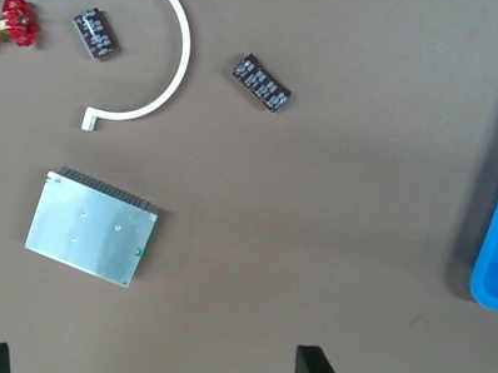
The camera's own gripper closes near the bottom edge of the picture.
(1) Before grasping the red-handled brass valve located at column 19, row 26, does the gripper need to go left?
Solution: yep
(2) Estimate how far from the lens the red-handled brass valve located at column 19, row 26 is. Reply in plain English.
Solution: About 49.4cm.
